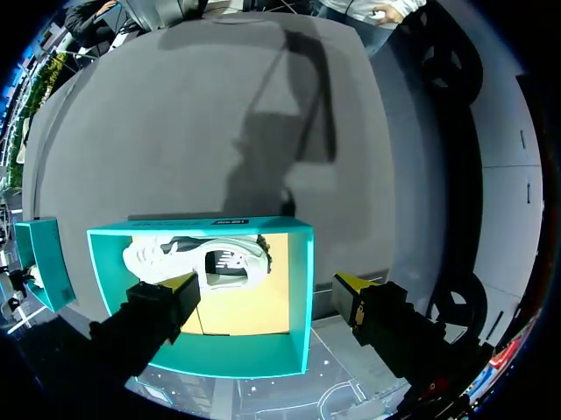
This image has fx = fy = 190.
> So how far away from us is pixel (300, 335) in this picture, in inches?
11.0 inches
> Judging from the image, how far is pixel (281, 80) from pixel (383, 111), in inches?
10.8 inches
> Depth to pixel (352, 101), please. (in inches)
14.4 inches
